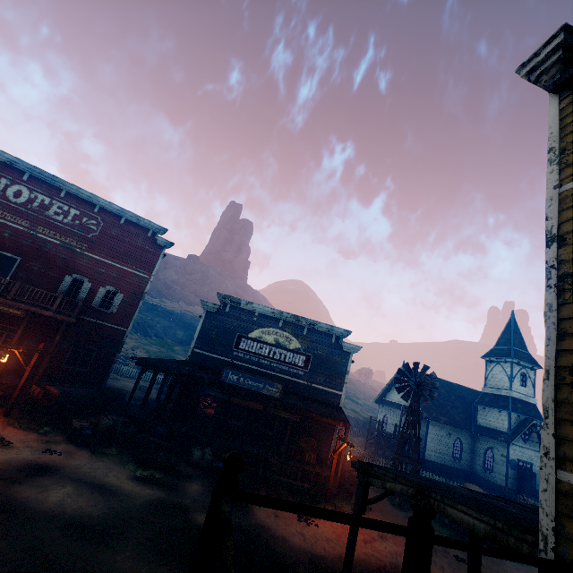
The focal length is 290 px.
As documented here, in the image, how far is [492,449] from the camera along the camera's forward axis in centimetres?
2973

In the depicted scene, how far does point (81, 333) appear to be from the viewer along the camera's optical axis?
18.7 meters

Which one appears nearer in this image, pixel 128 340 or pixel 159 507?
pixel 159 507

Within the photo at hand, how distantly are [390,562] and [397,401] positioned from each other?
2959 cm

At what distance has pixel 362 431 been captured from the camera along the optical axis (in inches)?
1702

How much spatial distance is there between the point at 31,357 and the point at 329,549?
61.8ft

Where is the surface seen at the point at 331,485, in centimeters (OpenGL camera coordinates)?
(219, -964, -1387)

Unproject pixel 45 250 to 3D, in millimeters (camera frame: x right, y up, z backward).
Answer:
(-15238, 2290, -18094)

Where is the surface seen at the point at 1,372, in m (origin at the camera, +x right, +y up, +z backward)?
(-14.49, -4.35, -14.56)

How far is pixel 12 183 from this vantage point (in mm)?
17578

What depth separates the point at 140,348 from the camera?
4091 centimetres

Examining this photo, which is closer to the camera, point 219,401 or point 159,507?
point 159,507

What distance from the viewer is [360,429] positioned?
43.5 metres

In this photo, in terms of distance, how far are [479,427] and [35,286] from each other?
42.4 metres

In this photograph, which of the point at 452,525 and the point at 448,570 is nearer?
the point at 448,570

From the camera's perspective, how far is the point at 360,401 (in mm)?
62688

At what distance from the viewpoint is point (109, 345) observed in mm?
19438

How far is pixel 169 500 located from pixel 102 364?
1233 cm

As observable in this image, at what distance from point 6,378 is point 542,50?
77.7ft

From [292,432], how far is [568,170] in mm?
16899

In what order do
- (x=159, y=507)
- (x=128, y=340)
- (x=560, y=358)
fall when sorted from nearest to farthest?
1. (x=560, y=358)
2. (x=159, y=507)
3. (x=128, y=340)

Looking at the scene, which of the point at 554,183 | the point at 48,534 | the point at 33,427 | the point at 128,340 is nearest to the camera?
the point at 554,183

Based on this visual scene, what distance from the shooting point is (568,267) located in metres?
3.98
